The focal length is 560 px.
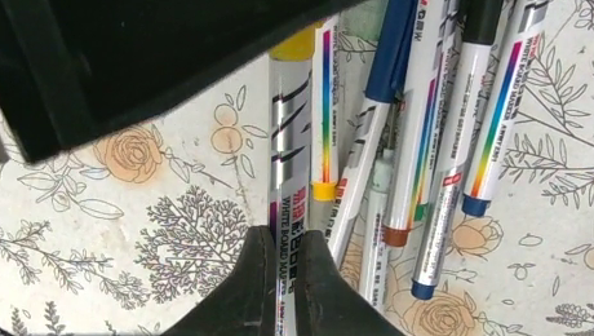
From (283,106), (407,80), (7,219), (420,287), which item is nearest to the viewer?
(283,106)

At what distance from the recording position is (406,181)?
200 millimetres

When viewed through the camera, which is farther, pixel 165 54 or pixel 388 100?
pixel 388 100

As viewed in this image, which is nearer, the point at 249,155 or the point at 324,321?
the point at 324,321

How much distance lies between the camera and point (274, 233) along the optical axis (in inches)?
5.27

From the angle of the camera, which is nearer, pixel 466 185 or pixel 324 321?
pixel 324 321

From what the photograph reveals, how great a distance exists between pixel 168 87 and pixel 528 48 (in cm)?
14.2

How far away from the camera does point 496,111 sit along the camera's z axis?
19.6cm

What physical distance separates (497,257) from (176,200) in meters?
0.133

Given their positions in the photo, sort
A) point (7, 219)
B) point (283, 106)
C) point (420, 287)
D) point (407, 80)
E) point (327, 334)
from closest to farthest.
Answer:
1. point (327, 334)
2. point (283, 106)
3. point (407, 80)
4. point (420, 287)
5. point (7, 219)

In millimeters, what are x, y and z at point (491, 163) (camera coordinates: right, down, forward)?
(70, -2, 201)

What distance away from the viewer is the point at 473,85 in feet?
0.639

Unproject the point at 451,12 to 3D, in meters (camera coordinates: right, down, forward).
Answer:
(0.052, -0.053, 0.190)

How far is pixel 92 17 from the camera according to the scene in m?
0.086

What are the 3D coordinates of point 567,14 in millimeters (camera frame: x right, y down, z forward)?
(94, -53, 194)

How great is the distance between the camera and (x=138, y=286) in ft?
0.815

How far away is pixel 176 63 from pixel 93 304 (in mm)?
193

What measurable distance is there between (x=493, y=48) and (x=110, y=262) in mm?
182

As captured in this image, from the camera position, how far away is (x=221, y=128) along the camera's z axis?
224 millimetres

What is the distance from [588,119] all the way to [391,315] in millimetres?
108

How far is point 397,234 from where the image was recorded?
8.03 inches

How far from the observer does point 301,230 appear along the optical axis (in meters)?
0.136

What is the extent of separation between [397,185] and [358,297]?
112 millimetres
